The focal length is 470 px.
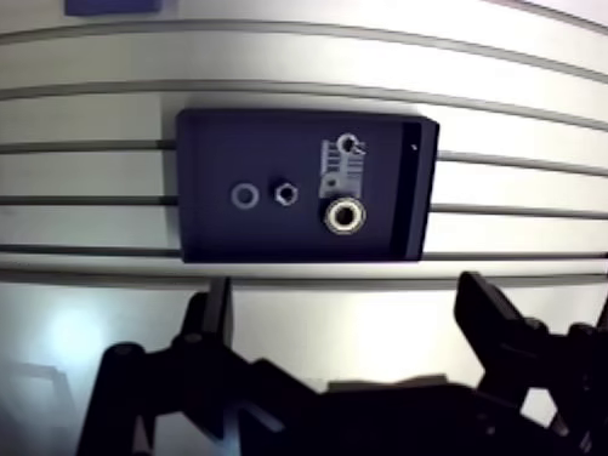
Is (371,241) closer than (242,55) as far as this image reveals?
No

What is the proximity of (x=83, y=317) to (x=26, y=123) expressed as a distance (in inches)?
7.63

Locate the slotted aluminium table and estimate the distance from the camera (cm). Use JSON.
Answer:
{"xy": [32, 146], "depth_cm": 35.9}

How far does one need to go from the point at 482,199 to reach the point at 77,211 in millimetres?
378

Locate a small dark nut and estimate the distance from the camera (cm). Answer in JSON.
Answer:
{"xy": [287, 194], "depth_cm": 39.0}

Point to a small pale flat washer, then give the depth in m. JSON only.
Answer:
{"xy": [243, 195], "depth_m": 0.390}

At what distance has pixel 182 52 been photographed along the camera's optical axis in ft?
1.131

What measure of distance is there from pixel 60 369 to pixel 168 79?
0.323 m

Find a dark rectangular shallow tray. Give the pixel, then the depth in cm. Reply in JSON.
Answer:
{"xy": [219, 138], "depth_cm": 37.0}

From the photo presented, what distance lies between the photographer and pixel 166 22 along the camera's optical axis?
0.336 metres

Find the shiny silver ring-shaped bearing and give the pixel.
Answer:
(345, 216)

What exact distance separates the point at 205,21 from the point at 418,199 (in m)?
0.228

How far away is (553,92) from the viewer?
1.289 ft

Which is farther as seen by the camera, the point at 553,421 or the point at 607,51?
the point at 553,421

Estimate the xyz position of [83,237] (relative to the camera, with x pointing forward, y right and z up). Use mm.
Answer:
(393, -201, -8)

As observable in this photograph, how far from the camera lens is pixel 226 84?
0.363 metres

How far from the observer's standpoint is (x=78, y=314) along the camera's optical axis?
411mm

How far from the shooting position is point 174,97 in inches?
14.08

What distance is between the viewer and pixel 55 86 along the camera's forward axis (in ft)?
1.122

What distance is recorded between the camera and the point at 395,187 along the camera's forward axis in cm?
40.4

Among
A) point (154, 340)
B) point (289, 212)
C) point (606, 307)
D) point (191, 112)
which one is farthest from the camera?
point (606, 307)

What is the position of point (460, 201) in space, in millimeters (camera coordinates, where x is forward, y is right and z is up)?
(425, 149, 25)

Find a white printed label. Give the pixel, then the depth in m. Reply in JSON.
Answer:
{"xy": [339, 182], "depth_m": 0.395}
